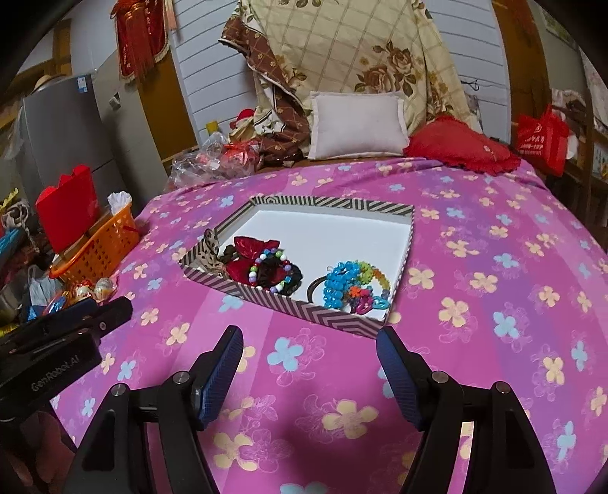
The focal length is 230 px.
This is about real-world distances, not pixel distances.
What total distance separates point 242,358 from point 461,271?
11.51 inches

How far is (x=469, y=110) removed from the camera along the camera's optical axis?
0.63 metres

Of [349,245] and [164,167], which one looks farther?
[164,167]

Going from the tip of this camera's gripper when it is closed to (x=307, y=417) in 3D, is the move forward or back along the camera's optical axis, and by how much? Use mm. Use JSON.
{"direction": "forward", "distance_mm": 48}

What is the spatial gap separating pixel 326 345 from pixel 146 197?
183.6 centimetres

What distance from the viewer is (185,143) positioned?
112.0 centimetres

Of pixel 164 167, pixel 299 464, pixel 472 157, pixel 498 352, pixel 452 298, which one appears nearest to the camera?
pixel 299 464

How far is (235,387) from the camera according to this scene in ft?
0.69

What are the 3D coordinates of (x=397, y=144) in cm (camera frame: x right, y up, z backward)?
(34.5, 47.8, -74.9)

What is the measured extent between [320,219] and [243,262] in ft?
0.59

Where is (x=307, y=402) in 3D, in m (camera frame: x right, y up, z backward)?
(0.002, -0.120, -0.189)

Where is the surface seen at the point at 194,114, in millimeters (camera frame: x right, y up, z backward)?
(-639, 889, -1008)

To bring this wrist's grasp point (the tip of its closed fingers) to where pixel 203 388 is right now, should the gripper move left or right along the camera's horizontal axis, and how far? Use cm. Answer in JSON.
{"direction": "left", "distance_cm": 3.7}

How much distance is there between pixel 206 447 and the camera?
0.529ft

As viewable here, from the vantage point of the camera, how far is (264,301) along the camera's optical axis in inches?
10.77

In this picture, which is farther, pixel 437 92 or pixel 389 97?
pixel 389 97

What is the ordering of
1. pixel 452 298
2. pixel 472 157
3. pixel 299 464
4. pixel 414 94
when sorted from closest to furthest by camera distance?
pixel 299 464
pixel 452 298
pixel 472 157
pixel 414 94

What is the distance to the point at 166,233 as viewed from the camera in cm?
54.8

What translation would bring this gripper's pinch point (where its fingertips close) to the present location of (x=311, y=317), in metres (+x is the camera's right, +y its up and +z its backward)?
(0.004, -0.015, -0.120)

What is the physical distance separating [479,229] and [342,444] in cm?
37.8

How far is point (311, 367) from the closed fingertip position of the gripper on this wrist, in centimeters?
10.5

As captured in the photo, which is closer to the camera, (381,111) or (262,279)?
(262,279)

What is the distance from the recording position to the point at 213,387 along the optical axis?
0.07m

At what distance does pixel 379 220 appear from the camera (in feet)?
1.24

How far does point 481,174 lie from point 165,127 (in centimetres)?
158.0

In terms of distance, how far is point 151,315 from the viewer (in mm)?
317

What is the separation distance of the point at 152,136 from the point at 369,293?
5.380ft
